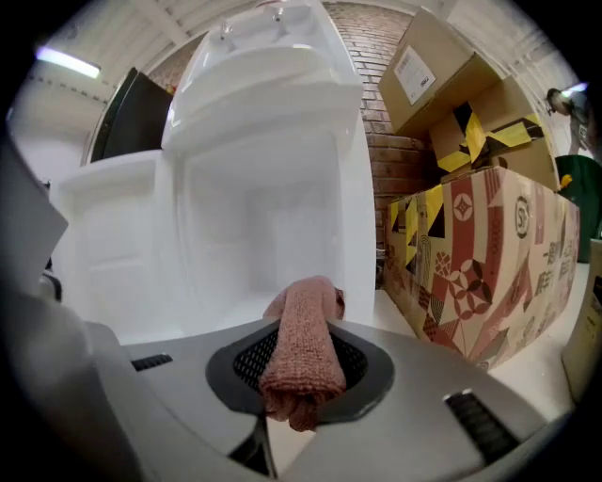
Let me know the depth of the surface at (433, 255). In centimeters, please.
18.2
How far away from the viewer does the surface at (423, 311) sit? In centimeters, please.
19.0
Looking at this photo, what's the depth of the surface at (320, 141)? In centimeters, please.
17.3
